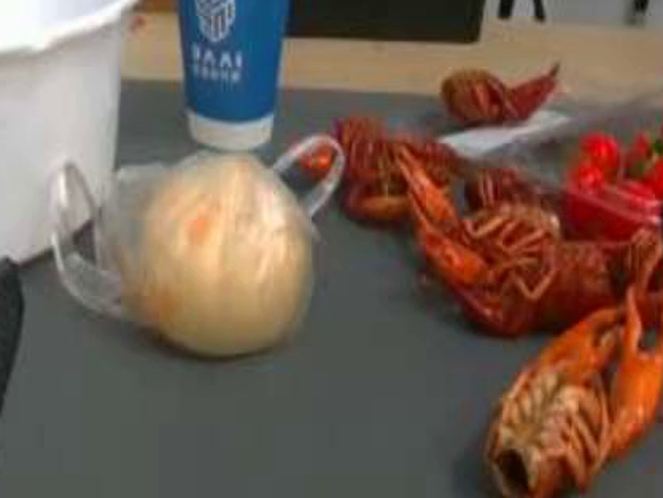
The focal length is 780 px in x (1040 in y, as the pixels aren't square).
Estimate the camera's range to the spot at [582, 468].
0.266m.

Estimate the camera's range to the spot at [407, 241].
0.420m.

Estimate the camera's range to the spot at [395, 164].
0.437m.

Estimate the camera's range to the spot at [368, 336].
0.346m.

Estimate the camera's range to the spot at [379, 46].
0.727m.

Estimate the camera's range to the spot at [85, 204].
0.383m.

